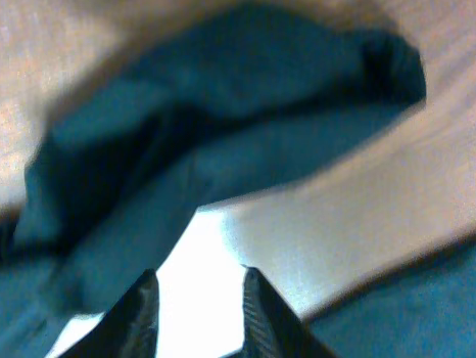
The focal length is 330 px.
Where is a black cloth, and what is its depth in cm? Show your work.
Location: (260, 93)
Edge pixels: (83, 105), (174, 242)
Apparent size = sqrt((174 - 83)^2 + (242 - 105)^2) = 164 px
Physical size: about 8.9 cm
Distance from the camera = focal length * physical size / apparent size = 330 * 8.9 / 164 = 17.9 cm
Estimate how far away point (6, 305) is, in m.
0.191
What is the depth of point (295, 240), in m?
0.216
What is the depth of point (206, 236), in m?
0.206
